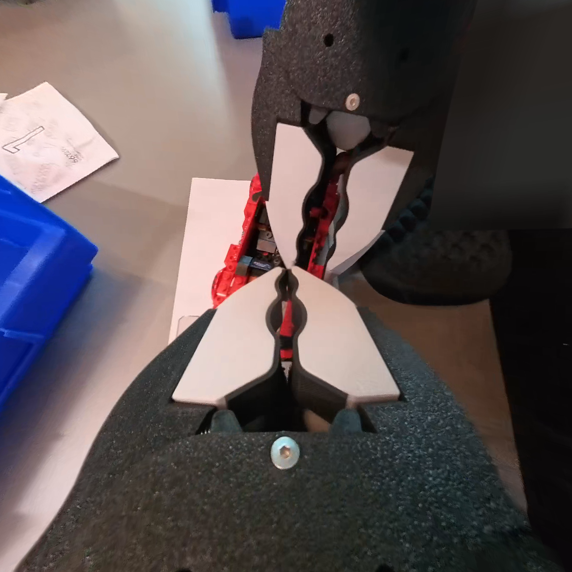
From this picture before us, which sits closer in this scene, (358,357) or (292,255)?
(358,357)

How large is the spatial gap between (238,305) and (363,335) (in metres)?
0.05

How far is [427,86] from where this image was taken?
0.317ft

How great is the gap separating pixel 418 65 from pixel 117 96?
30.1cm

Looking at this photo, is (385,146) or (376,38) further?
(385,146)

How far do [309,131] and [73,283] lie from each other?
0.558ft

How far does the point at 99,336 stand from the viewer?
0.17 m

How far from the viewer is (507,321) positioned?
18.2 centimetres

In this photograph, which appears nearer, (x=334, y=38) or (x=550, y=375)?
(x=334, y=38)

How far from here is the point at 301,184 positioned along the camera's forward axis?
0.432ft

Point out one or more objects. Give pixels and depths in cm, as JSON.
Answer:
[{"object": "black dimpled cushion", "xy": [449, 269], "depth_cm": 18.3}, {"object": "blue bin", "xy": [31, 278], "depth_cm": 13.0}, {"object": "white sheet", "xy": [198, 247], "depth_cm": 19.8}, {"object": "partly built red lego car", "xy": [235, 275], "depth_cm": 16.7}]

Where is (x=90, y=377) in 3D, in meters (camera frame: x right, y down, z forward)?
(-0.132, 0.062, 0.162)

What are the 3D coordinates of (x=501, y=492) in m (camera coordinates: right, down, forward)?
(0.043, 0.041, 0.047)

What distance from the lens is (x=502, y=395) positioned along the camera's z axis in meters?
0.17

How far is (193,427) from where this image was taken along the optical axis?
0.191ft

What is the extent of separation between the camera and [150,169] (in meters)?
0.22

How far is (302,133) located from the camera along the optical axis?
11.8 cm

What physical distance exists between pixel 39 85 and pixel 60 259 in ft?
0.83
